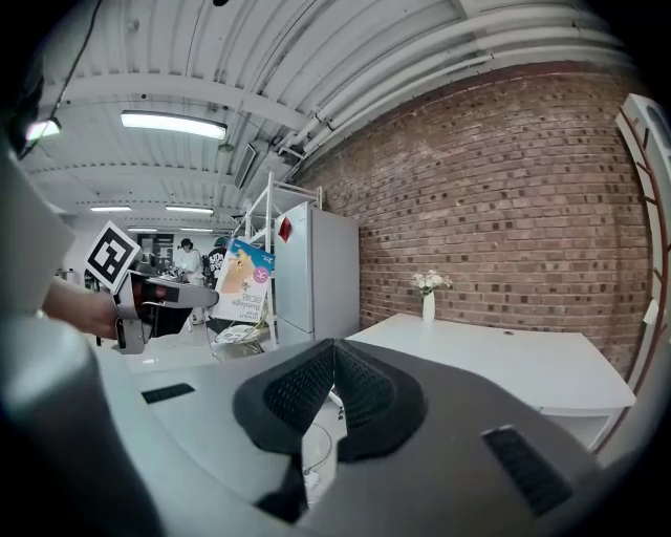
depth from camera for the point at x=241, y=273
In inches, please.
Maybe 9.9 in.
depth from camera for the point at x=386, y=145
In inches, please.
Maybe 46.8 in.
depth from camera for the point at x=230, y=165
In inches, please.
Maybe 94.3 in.
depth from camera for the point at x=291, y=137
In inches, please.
Maybe 62.0 in.
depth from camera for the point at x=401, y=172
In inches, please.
Maybe 43.8 in.
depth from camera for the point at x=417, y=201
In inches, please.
Maybe 40.6 in.
